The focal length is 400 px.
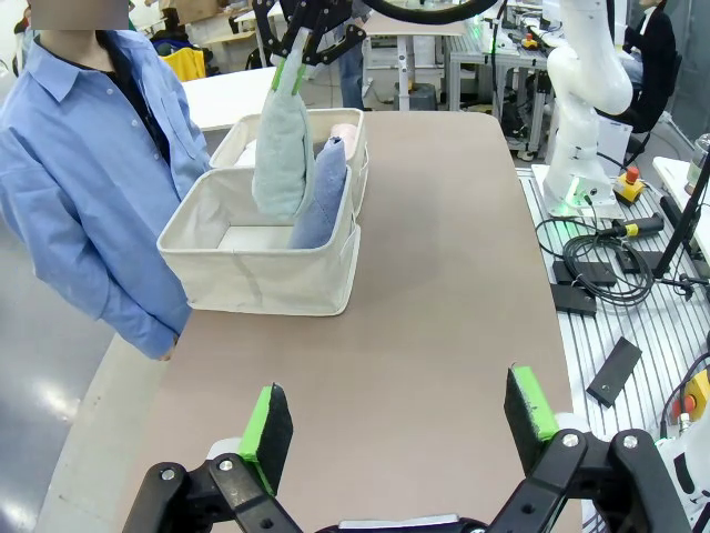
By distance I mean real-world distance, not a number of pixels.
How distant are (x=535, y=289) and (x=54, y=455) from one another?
1.93m

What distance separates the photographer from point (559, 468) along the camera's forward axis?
0.07 m

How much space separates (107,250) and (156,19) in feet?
19.27

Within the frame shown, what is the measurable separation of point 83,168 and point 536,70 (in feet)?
8.44

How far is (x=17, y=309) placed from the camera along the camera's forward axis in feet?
6.41

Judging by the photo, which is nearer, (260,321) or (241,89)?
(260,321)

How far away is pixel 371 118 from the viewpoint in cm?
107.7

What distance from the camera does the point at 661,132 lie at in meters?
2.88

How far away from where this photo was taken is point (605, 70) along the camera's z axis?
65.9 centimetres

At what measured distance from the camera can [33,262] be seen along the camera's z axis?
1.766ft

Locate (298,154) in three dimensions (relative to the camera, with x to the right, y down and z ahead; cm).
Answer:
(-6.3, -13.4, 44.8)

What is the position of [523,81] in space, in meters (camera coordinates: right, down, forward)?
(1.220, -1.362, 2.491)

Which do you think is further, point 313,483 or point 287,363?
point 287,363

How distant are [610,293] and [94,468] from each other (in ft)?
6.05

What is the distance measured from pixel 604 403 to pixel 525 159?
7.540 feet

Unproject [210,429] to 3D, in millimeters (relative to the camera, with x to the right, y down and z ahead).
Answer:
(-197, 217, 499)

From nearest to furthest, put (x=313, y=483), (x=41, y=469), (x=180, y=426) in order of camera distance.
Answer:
1. (x=313, y=483)
2. (x=180, y=426)
3. (x=41, y=469)

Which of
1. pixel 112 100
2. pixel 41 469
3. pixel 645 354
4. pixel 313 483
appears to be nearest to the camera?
pixel 313 483

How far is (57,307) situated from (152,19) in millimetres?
4788

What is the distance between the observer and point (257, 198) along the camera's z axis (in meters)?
0.48

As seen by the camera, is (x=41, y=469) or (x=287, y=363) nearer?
(x=287, y=363)

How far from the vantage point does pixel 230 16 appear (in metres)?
3.89

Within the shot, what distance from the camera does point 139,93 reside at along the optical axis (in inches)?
24.31
